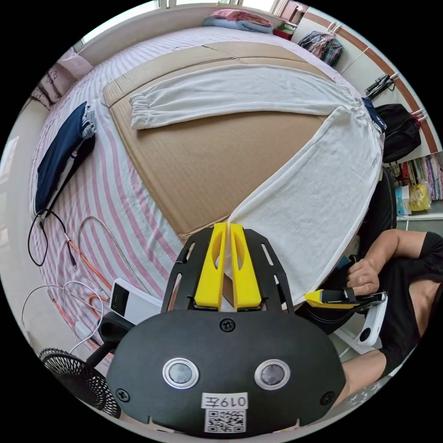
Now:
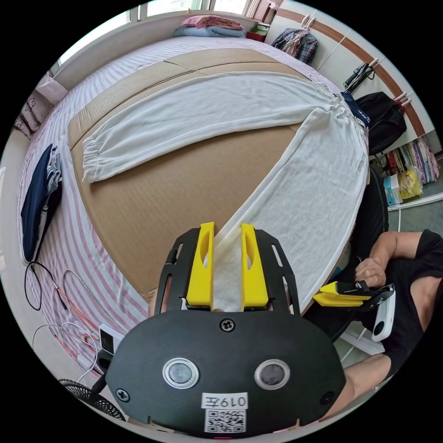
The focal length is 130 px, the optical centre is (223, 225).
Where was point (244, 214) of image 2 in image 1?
[286, 171]
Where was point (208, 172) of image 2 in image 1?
[257, 135]
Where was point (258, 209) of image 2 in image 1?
[296, 170]
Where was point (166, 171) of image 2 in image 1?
[220, 128]
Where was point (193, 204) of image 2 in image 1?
[245, 156]
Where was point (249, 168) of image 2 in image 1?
[288, 139]
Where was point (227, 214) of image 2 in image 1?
[272, 169]
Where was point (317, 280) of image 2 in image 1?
[339, 246]
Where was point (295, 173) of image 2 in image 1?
[323, 151]
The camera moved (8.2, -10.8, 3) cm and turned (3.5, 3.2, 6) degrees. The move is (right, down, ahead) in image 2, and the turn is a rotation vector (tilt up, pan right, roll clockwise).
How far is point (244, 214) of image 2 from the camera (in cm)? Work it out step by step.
Same point in image 1: (286, 171)
Lens distortion: too large to triangulate
Estimated depth ≈ 27.0 cm
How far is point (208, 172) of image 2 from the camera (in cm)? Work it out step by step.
Same point in image 1: (257, 135)
Lens distortion: too large to triangulate
Estimated depth ≈ 27.8 cm
